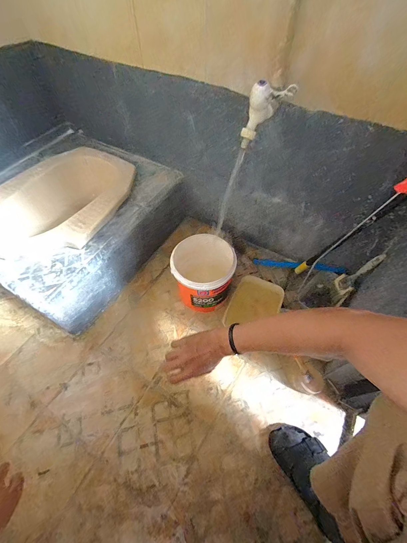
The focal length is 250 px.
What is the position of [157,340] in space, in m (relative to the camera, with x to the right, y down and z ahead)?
(-0.141, 0.214, 0.755)

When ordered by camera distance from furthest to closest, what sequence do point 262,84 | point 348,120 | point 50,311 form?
point 50,311 → point 348,120 → point 262,84

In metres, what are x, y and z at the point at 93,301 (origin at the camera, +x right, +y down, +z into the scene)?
(-0.334, 0.090, 0.741)

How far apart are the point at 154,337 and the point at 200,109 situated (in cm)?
67.5

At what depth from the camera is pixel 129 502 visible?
0.553m

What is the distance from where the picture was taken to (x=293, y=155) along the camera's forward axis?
2.120 ft

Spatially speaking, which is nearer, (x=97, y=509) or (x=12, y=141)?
(x=97, y=509)

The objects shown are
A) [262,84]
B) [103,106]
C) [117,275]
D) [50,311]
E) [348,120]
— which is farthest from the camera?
[103,106]

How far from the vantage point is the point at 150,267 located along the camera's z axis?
0.924 meters

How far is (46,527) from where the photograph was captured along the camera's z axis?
0.522 metres

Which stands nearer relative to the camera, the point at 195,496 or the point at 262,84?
the point at 262,84

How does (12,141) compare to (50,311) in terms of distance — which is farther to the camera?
(12,141)

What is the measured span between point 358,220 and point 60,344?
927 mm

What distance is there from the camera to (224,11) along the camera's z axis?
1.650 feet

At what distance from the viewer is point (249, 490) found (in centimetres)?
55.7

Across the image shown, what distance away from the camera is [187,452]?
1.962ft

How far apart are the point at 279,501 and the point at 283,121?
0.876 meters

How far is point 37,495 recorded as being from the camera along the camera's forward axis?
55.1 centimetres

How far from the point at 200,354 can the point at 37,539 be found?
1.673 feet

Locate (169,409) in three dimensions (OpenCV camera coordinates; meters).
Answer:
(-0.091, 0.366, 0.650)

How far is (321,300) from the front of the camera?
0.793 m

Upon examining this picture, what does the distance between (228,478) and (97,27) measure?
3.924 feet

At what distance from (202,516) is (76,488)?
0.294 meters
